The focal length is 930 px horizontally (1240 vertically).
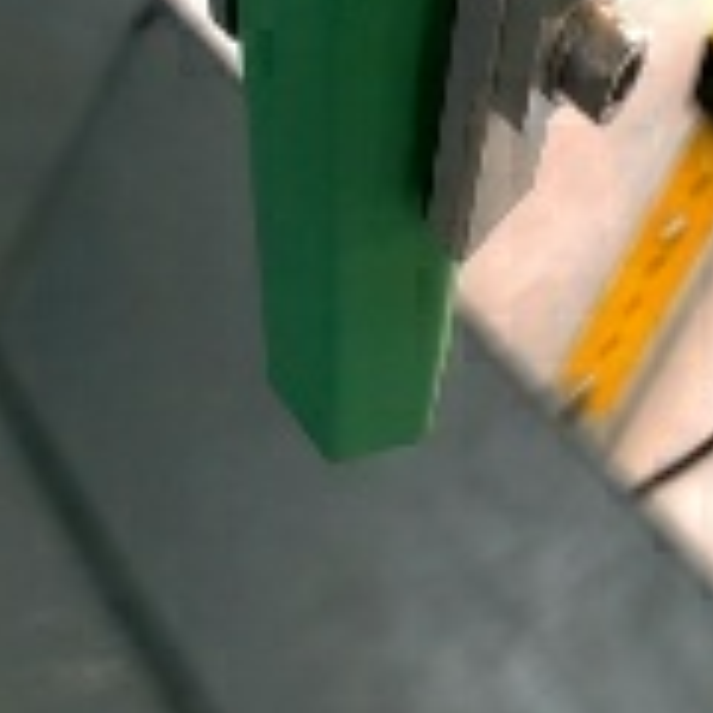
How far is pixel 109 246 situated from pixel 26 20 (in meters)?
0.117

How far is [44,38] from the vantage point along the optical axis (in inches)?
21.51

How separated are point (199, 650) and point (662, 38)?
36.3 cm

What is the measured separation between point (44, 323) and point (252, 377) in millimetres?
122

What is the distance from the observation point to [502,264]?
0.587 m

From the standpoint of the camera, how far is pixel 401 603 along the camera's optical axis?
433 millimetres

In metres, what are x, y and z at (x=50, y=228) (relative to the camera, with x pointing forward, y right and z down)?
(0.536, -0.180, -0.056)

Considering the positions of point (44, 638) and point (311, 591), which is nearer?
point (44, 638)

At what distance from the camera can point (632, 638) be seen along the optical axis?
16.70 inches

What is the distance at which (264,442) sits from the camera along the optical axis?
469 mm

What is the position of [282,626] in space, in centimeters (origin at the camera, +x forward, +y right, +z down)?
(43.1, -3.4, 9.2)

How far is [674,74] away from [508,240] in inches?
4.76

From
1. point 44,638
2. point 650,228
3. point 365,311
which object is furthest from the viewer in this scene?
point 650,228

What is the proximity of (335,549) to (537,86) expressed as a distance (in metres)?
0.347

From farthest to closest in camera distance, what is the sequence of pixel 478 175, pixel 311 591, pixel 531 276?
pixel 531 276
pixel 311 591
pixel 478 175

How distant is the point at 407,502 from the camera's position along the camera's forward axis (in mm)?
454

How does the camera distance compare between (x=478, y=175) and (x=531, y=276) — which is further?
(x=531, y=276)

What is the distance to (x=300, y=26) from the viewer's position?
12.0cm

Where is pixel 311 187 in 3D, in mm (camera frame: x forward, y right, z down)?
(138, -7, -19)

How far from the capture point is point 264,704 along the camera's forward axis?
416 mm

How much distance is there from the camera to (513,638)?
42.5 centimetres

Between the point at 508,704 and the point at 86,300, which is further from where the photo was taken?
the point at 86,300

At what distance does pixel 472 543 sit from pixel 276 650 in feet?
0.322
